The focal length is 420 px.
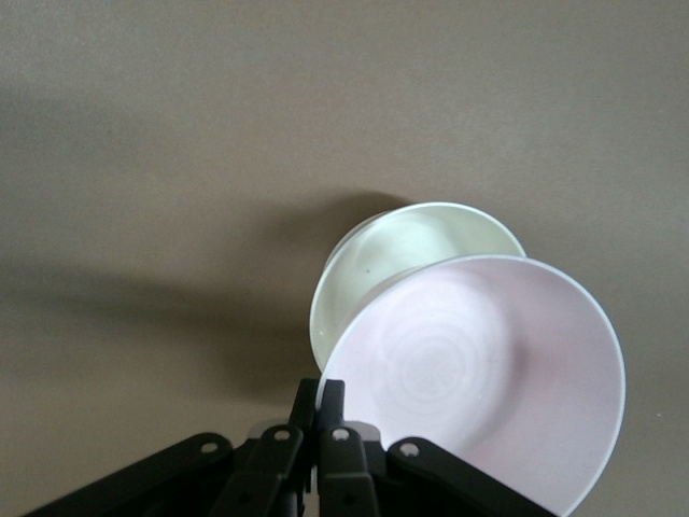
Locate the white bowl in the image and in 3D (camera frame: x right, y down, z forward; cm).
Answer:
[398, 253], at (2.7, -0.5, 22.5)

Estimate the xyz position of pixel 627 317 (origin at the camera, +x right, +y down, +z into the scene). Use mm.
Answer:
(186, 36, 276)

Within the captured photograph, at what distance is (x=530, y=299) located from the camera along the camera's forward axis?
0.18 metres

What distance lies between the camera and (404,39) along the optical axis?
20.8 centimetres

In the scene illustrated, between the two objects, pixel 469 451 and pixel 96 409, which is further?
pixel 96 409

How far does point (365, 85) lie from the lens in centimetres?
21.2

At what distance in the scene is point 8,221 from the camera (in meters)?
0.20

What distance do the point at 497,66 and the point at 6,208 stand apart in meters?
0.26

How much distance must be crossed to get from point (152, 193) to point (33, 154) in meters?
0.05

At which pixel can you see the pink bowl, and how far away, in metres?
(484, 378), 0.194 metres

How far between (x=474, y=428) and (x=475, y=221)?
10.6 centimetres

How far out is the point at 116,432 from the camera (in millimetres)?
239

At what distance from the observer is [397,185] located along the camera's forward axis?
0.746 ft

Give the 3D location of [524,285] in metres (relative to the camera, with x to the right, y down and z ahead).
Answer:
(0.074, 0.010, 0.173)

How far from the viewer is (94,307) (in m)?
0.22

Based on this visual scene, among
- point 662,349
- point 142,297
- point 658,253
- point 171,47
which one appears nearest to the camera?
point 171,47

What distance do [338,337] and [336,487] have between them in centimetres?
7.4

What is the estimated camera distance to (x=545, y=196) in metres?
0.24

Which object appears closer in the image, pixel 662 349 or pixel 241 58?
pixel 241 58
